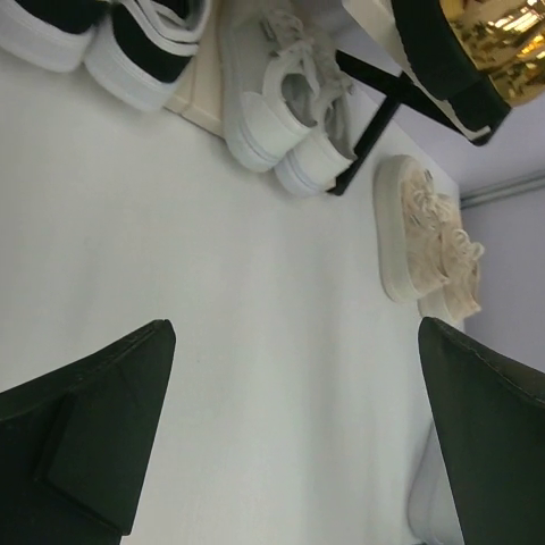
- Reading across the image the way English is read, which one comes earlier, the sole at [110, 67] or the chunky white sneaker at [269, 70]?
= the sole
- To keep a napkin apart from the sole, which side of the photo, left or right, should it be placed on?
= right
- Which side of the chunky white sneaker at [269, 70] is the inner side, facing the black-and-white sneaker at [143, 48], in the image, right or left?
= left
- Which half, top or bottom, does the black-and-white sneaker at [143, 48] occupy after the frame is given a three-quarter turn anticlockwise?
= top
